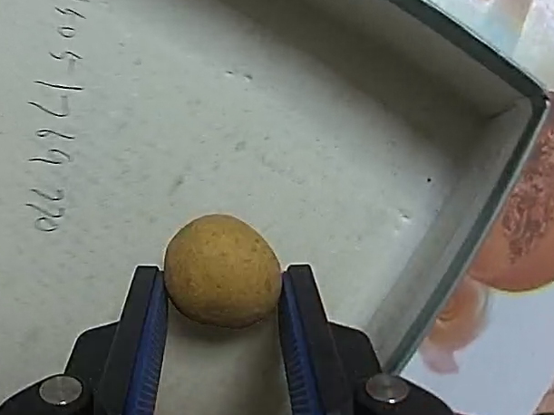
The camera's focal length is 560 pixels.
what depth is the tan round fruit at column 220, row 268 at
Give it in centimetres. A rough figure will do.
11
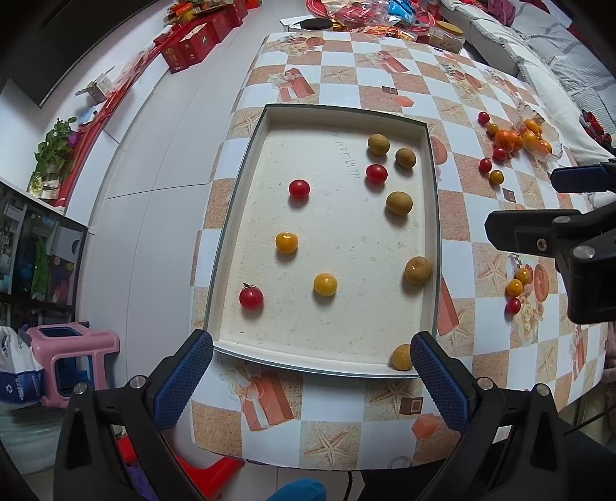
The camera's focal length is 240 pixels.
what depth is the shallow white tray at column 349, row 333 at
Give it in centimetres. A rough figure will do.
22
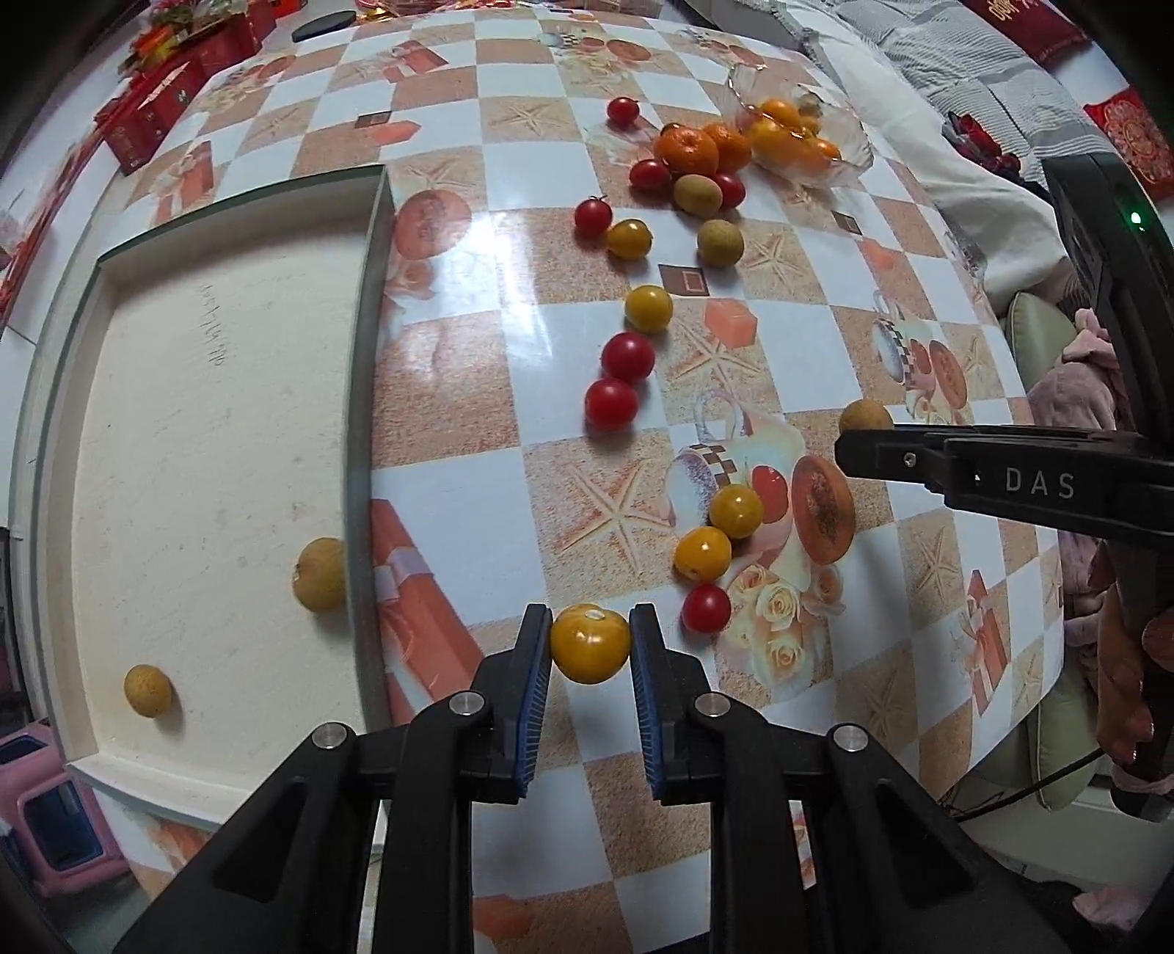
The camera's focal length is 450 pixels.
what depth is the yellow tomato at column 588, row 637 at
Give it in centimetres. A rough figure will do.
11
